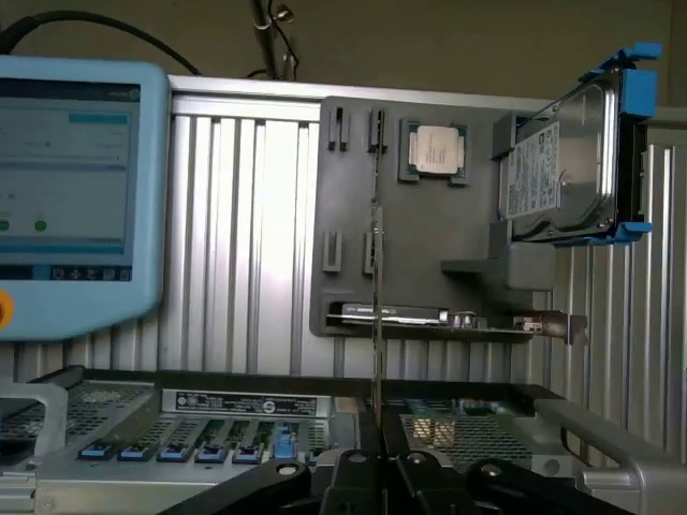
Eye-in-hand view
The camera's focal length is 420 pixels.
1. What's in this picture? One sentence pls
A gripper's view of a ribbed metal work surface with a grey fixture holding computer parts, a light blue touchscreen device on the left and open server-like hardware along the bottom.
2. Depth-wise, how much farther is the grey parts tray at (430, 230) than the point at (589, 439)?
~0.120 metres
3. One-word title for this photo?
Workstation
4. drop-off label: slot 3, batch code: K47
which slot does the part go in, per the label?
Slot 3
